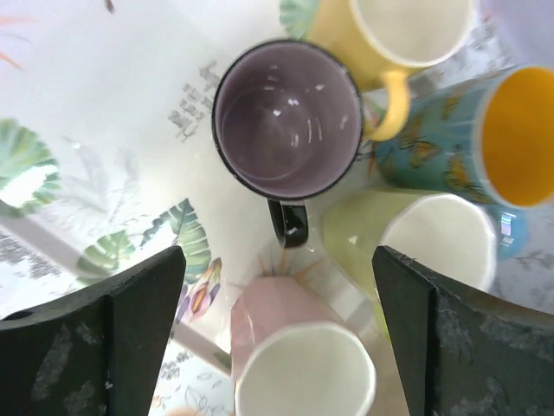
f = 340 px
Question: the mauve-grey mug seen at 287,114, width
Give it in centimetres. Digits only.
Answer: 8.6

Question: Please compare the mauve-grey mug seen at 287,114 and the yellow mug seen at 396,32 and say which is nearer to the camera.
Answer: yellow mug

